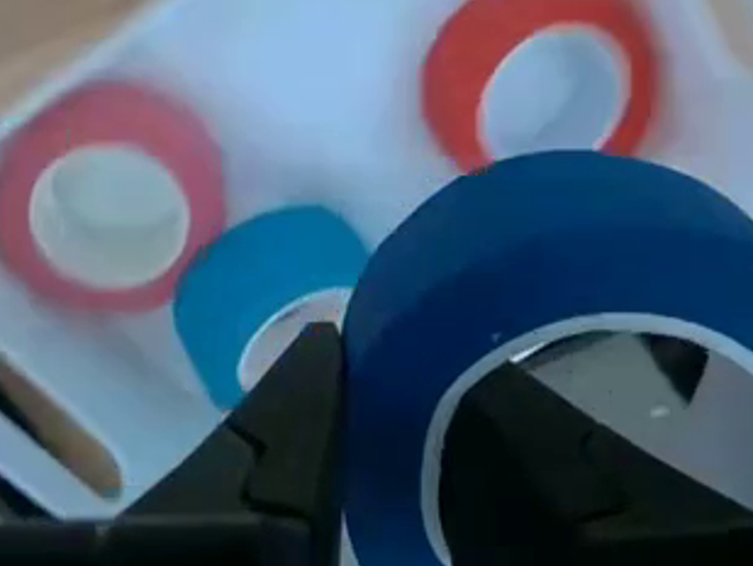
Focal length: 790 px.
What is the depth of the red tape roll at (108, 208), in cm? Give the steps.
True size: about 6.4 cm
Opposite edges: (36, 291), (177, 104)
Size in pixels = sqrt((177 - 36)^2 + (291 - 104)^2) = 234 px
Depth = focal length * true size / size in pixels = 790 * 6.4 / 234 = 21.6 cm
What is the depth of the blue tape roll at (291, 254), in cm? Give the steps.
True size: about 5.8 cm
Opposite edges: (191, 356), (332, 212)
Size in pixels = sqrt((332 - 191)^2 + (356 - 212)^2) = 202 px
Depth = focal length * true size / size in pixels = 790 * 5.8 / 202 = 22.7 cm
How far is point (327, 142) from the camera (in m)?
0.242
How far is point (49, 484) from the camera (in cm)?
19.8
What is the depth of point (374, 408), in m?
0.087
